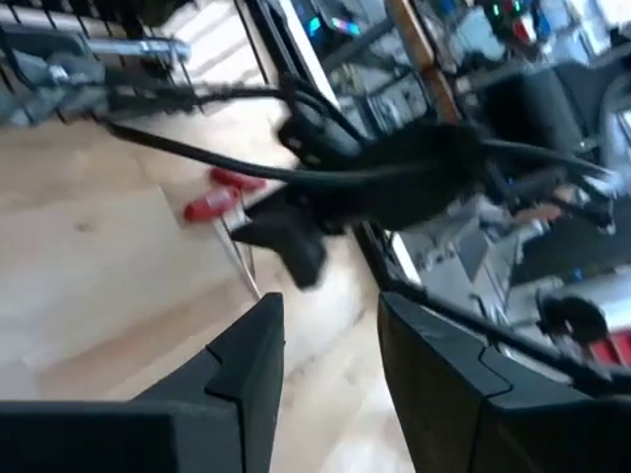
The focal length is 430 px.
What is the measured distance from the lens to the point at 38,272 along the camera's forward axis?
266mm

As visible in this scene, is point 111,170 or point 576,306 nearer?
point 111,170

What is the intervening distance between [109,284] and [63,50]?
168mm

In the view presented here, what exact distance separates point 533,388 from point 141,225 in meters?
0.34

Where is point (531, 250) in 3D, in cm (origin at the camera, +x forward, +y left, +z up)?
(542.3, -270.0, -17.4)

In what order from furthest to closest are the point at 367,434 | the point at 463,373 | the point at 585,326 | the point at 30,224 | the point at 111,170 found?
the point at 585,326 > the point at 367,434 > the point at 111,170 > the point at 30,224 > the point at 463,373

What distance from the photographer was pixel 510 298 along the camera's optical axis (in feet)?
16.82

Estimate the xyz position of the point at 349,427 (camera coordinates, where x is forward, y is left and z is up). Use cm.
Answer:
(47.4, -3.7, -21.4)

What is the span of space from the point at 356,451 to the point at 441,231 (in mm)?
3301

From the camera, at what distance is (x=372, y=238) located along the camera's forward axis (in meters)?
0.67

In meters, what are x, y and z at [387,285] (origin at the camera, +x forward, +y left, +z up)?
(0.667, -0.110, -0.077)

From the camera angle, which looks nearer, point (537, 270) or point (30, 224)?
point (30, 224)

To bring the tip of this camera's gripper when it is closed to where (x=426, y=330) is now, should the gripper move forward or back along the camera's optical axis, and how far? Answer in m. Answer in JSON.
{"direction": "back", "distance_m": 0.027}

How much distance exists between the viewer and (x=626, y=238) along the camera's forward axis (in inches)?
190.91

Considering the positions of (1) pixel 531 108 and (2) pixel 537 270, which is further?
(2) pixel 537 270

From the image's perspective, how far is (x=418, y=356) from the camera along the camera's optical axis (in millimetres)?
81

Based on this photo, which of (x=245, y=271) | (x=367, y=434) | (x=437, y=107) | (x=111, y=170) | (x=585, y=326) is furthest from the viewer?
(x=585, y=326)

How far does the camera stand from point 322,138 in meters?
0.31

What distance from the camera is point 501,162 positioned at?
279 millimetres

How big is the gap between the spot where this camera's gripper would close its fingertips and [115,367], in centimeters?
23.7

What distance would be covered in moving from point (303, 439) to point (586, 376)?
0.40 meters

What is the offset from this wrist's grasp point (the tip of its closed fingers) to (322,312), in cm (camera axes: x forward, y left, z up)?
(40.9, -0.3, -7.2)

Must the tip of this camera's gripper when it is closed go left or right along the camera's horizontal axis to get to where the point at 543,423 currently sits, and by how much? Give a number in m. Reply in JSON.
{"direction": "right", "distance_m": 0.020}

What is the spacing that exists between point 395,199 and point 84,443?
0.24 metres

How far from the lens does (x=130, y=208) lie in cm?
34.3

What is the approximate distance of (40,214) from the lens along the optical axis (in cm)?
28.0

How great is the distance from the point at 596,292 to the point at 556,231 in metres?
0.81
